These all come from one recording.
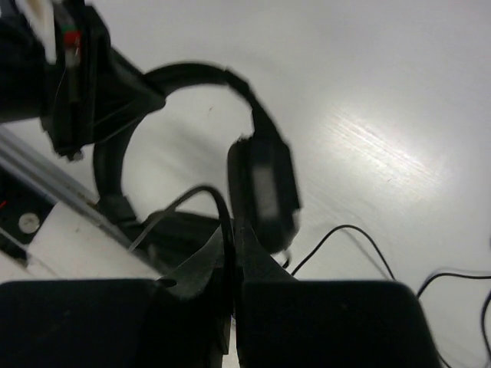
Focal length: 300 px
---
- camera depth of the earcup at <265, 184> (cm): 20
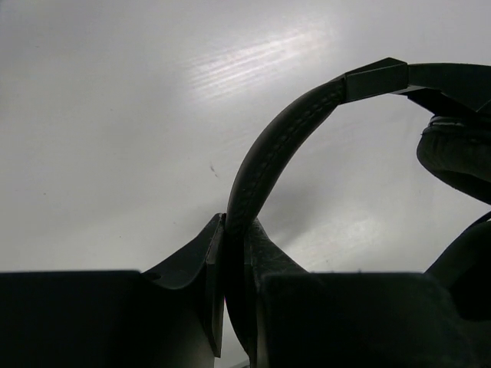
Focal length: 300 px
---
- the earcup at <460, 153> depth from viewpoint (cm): 12
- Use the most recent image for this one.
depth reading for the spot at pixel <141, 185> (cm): 27
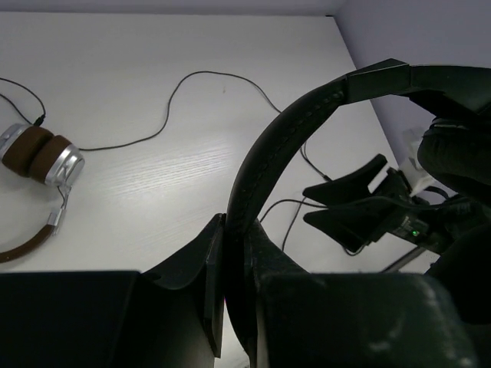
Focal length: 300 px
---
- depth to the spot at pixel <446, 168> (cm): 13
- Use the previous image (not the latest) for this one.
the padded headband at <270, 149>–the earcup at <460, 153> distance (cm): 8
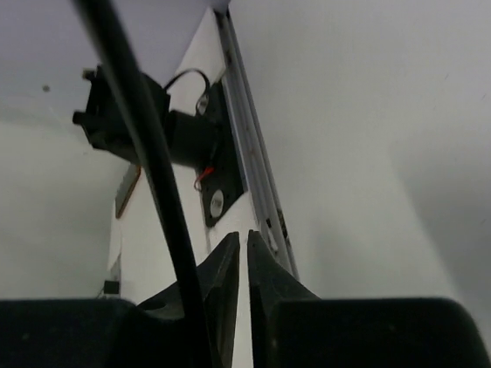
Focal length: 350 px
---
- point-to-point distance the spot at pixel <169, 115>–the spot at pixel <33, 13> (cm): 35
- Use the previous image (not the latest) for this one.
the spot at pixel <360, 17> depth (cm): 83
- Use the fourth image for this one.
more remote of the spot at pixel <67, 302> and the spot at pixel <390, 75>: spot at pixel <390, 75>
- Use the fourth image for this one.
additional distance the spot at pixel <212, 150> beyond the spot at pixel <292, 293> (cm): 33
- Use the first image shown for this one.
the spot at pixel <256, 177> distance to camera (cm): 20
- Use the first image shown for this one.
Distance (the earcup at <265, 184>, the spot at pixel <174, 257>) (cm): 11
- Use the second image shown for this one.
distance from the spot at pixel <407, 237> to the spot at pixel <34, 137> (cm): 37
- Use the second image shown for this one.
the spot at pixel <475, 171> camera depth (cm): 12
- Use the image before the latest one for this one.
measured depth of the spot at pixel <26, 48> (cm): 49
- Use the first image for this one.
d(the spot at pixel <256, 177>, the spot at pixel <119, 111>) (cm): 12
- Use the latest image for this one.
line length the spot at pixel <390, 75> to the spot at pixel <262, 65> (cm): 19
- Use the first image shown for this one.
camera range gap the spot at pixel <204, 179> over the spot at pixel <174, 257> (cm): 16
